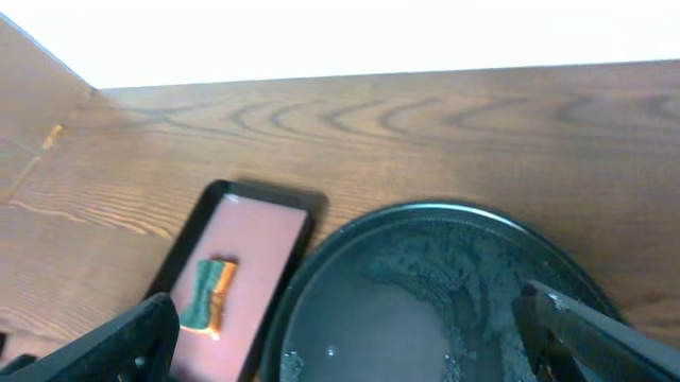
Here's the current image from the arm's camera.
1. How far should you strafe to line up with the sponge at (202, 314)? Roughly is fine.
7 in to the left or so.
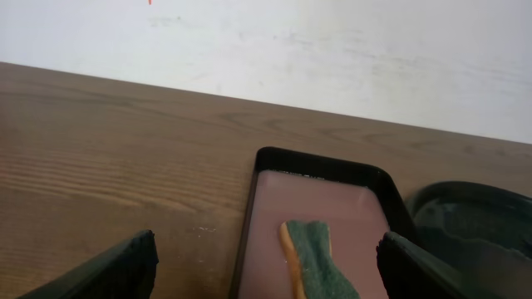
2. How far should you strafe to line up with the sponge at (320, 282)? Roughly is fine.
2 in to the right or so.
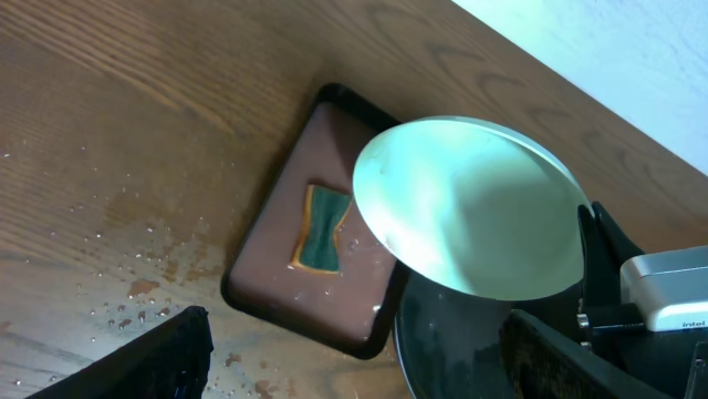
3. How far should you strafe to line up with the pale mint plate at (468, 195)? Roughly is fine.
4 in to the right or so.
